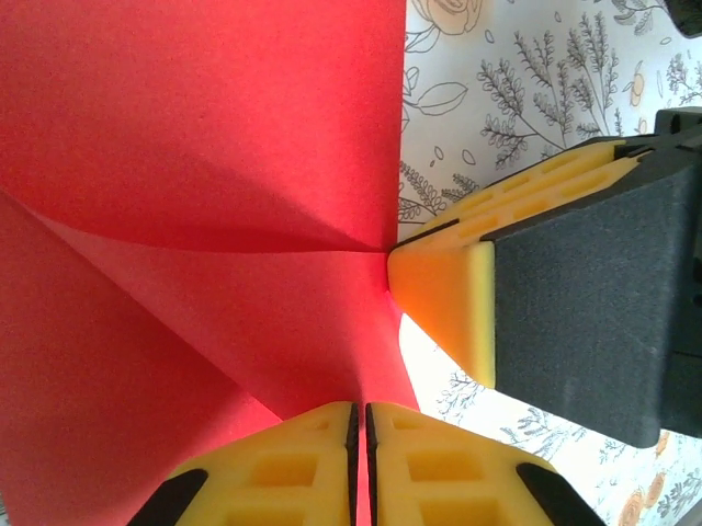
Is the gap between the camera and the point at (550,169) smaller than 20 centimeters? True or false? True
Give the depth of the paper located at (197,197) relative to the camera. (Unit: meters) 0.090
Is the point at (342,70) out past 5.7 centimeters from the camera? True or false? True
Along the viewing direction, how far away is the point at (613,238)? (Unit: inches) 3.0
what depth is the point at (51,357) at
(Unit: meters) 0.079
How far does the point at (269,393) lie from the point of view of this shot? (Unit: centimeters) 10.5
